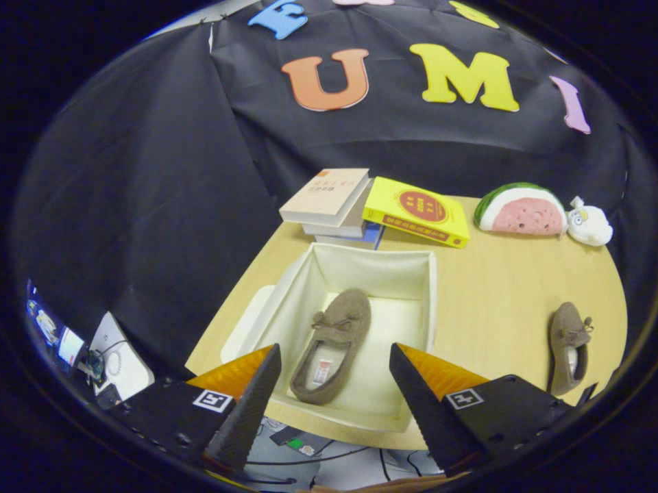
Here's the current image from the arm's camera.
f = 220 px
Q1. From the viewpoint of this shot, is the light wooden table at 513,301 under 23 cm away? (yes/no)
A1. No.

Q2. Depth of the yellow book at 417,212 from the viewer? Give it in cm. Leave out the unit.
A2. 49.8

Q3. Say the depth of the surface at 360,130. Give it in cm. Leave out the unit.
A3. 71.2

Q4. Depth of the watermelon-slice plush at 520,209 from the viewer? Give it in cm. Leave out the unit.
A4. 40.1

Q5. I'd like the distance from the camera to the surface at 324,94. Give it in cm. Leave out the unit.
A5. 64.8

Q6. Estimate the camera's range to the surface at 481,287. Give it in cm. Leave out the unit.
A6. 37.7

